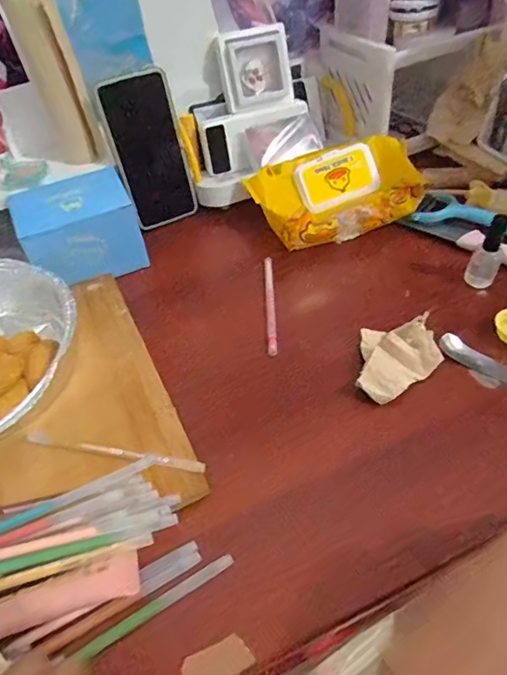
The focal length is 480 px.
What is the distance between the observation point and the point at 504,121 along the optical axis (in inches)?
24.50

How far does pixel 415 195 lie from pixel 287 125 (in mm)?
194

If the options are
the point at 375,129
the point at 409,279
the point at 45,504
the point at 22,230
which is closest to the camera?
the point at 45,504

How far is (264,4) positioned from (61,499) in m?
0.602

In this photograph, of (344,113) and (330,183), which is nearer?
(330,183)

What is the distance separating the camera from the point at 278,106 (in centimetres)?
63.0

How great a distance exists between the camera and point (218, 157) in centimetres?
63.7

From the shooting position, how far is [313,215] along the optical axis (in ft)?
1.872

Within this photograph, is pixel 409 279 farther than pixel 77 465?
Yes

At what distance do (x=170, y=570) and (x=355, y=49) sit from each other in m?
0.595

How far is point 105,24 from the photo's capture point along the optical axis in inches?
21.19

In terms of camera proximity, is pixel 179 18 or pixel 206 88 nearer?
pixel 179 18

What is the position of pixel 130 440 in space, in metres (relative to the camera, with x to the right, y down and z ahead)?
(-0.102, 0.085, 0.400)

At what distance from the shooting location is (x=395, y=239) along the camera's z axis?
1.841 ft

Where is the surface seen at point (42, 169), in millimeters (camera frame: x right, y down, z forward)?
(-240, -191, 549)

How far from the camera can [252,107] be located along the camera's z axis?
2.030 ft

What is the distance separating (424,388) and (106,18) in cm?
52.1

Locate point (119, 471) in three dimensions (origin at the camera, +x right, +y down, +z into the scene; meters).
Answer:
(-0.104, 0.105, 0.377)

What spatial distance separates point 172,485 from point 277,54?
0.540 m

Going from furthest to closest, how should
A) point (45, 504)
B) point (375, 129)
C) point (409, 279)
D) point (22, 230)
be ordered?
1. point (375, 129)
2. point (409, 279)
3. point (22, 230)
4. point (45, 504)

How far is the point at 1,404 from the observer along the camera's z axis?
0.416 m

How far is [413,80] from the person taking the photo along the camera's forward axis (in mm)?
648

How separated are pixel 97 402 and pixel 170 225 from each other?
0.266 meters
